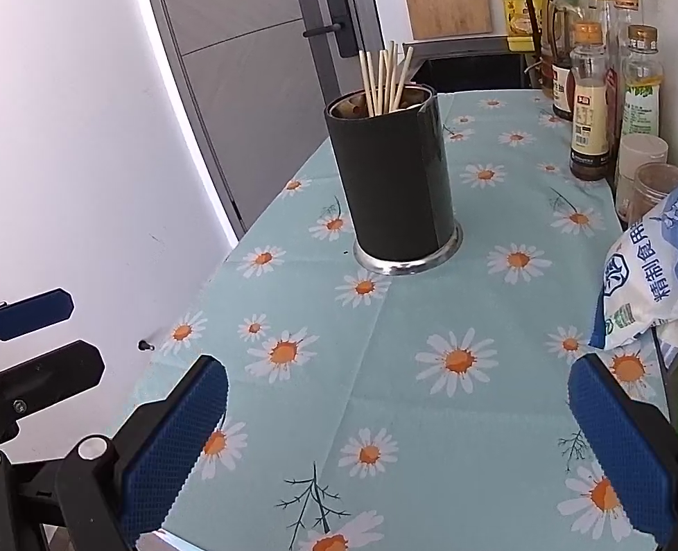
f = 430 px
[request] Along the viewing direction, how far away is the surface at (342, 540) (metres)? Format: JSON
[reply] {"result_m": 0.23}
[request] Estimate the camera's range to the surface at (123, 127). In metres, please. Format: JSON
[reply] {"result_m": 1.46}
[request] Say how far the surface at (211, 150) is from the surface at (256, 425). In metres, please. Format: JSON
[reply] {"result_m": 1.68}
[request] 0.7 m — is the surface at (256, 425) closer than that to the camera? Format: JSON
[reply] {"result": true}
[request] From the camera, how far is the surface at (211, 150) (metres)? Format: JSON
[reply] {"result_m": 1.79}
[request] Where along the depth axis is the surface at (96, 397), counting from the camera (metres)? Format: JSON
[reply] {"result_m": 1.41}
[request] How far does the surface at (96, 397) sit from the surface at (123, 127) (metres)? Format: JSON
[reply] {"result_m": 1.04}
